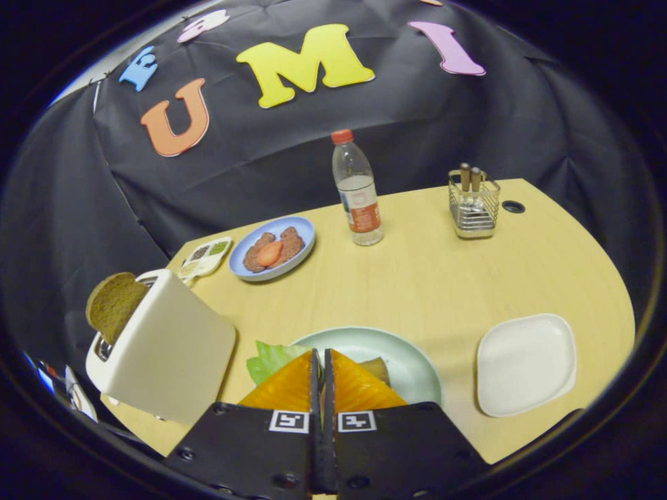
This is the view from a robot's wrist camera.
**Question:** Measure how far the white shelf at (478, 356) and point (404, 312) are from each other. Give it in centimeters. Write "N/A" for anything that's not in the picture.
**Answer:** N/A

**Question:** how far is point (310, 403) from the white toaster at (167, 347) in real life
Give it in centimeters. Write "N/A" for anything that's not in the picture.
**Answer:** 20.9

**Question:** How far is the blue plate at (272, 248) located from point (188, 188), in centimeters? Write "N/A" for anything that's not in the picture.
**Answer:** 53.5

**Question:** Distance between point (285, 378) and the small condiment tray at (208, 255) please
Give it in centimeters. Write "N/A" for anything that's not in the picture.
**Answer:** 58.1

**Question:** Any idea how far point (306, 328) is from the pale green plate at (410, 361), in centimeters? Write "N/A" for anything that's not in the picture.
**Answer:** 15.9

